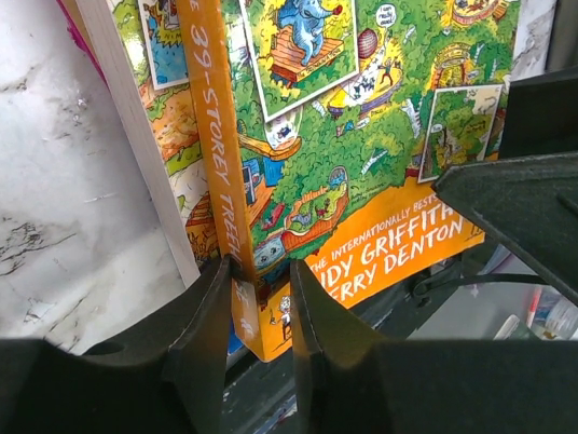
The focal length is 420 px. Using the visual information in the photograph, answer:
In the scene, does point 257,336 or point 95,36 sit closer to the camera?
point 95,36

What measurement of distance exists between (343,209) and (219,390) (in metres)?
0.074

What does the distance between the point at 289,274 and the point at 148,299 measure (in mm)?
69

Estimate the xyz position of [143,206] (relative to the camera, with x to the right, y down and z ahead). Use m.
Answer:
(-0.056, -0.004, 0.161)

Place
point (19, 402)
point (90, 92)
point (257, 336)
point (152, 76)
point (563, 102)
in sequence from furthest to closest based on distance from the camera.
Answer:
point (563, 102), point (257, 336), point (90, 92), point (152, 76), point (19, 402)

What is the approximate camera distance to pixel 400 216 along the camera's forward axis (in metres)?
0.178

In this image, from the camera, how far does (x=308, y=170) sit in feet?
0.443

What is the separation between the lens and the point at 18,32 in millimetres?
114

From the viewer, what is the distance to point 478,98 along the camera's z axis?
174 millimetres

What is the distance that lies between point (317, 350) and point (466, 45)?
137mm

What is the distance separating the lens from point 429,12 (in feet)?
0.460

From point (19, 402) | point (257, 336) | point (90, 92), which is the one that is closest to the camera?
point (19, 402)

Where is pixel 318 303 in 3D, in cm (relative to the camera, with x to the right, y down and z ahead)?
(0.7, 2.0, 10.0)

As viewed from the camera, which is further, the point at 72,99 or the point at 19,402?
the point at 72,99

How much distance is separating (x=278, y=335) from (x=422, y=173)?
0.285ft

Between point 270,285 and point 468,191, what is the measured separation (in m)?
0.074

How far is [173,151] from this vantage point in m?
0.123

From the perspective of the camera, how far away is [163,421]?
2.47 inches

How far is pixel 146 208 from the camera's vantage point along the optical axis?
161 millimetres

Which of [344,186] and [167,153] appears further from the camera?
[344,186]

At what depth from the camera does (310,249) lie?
15.1 cm

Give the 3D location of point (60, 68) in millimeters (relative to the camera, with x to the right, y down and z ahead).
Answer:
(-68, -44, 124)

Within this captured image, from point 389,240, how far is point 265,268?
0.213ft
